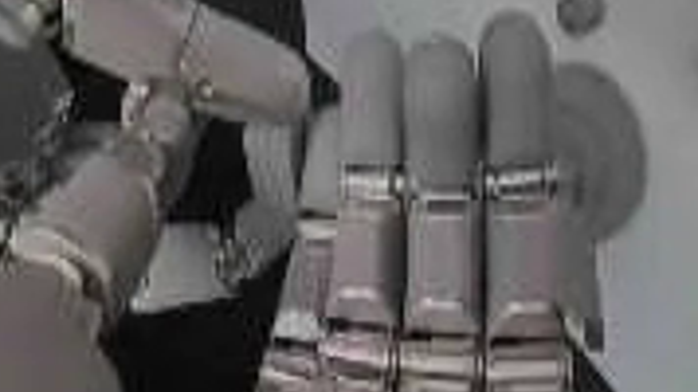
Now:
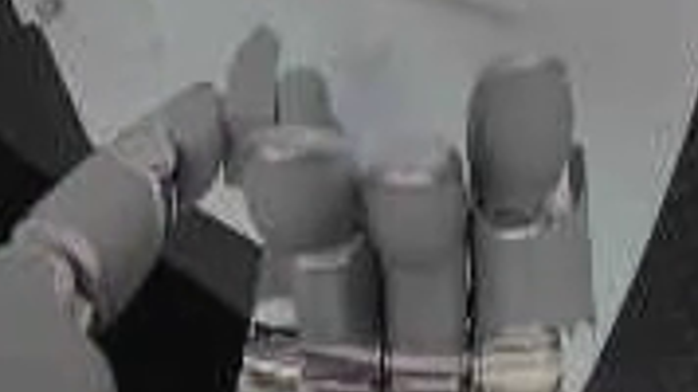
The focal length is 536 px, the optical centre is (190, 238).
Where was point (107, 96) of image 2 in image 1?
[355, 3]
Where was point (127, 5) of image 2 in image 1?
out of view
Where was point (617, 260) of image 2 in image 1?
out of view
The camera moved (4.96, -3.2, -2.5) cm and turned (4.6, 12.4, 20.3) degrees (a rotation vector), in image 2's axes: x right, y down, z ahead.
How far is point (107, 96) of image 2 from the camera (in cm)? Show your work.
In image 1: (355, 3)
Lens distortion: too large to triangulate
Estimated depth ≈ 37.2 cm
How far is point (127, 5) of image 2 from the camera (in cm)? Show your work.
In image 1: out of view, so can't triangulate
Estimated depth ≈ 26.4 cm
